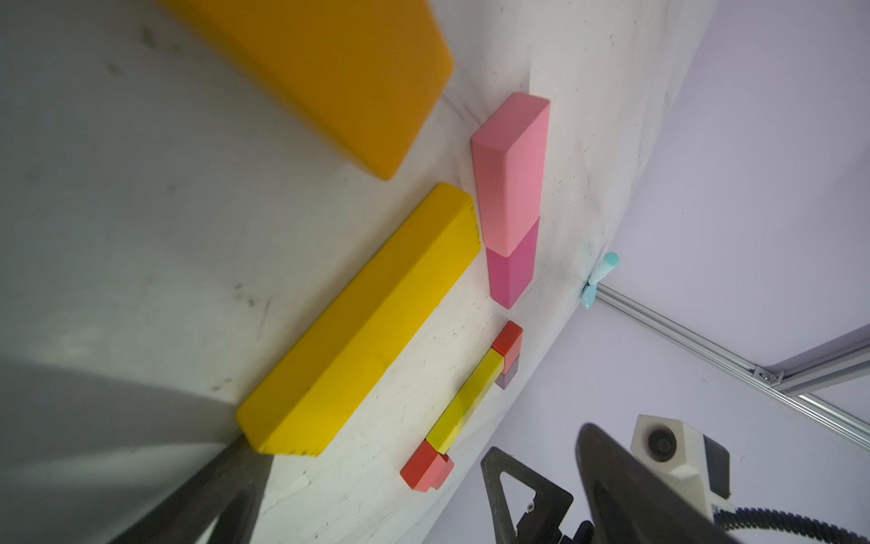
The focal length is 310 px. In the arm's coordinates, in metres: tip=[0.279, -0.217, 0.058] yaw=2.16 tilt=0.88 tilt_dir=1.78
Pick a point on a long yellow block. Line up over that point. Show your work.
Long yellow block: pixel (363, 320)
Spot straight below the gripper: (375, 389)
Error right in the picture ≈ 0.001 m
Error up in the picture ≈ 0.033 m
Picture right, in the arm's axes = (cos(yaw), sin(yaw)) = (cos(2.16), sin(2.16)) = (-0.556, 0.831)
Picture up, in the arm's axes = (-sin(yaw), cos(yaw)) = (-0.831, -0.556)
Move = error right × picture right + error up × picture up = 0.001 × (-0.556, 0.831) + 0.033 × (-0.831, -0.556) = (-0.028, -0.018) m
Target = tip + move = (0.279, -0.217) + (-0.028, -0.018) = (0.251, -0.235) m
Distance to move = √((-0.028)² + (-0.018)²) = 0.033 m
Lined up before moving (within 0.02 m)? 0.033 ≥ 0.02, so no
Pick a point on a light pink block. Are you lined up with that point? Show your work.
Light pink block: pixel (510, 173)
Spot straight below the gripper: (375, 389)
Error right in the picture ≈ 0.069 m
Error up in the picture ≈ 0.050 m
Picture right, in the arm's axes = (cos(yaw), sin(yaw)) = (cos(2.16), sin(2.16)) = (-0.556, 0.831)
Picture up, in the arm's axes = (-sin(yaw), cos(yaw)) = (-0.831, -0.556)
Move = error right × picture right + error up × picture up = 0.069 × (-0.556, 0.831) + 0.050 × (-0.831, -0.556) = (-0.080, 0.030) m
Target = tip + move = (0.279, -0.217) + (-0.080, 0.030) = (0.199, -0.187) m
Distance to move = √((-0.080)² + 0.030²) = 0.085 m
Lined up (within 0.02 m)? 0.085 ≥ 0.02, so no
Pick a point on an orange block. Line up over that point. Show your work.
Orange block: pixel (329, 71)
Spot straight below the gripper: (375, 389)
Error right in the picture ≈ 0.004 m
Error up in the picture ≈ 0.091 m
Picture right, in the arm's axes = (cos(yaw), sin(yaw)) = (cos(2.16), sin(2.16)) = (-0.556, 0.831)
Picture up, in the arm's axes = (-sin(yaw), cos(yaw)) = (-0.831, -0.556)
Move = error right × picture right + error up × picture up = 0.004 × (-0.556, 0.831) + 0.091 × (-0.831, -0.556) = (-0.078, -0.047) m
Target = tip + move = (0.279, -0.217) + (-0.078, -0.047) = (0.201, -0.264) m
Distance to move = √((-0.078)² + (-0.047)²) = 0.091 m
Lined up before moving (within 0.02 m)? 0.091 ≥ 0.02, so no
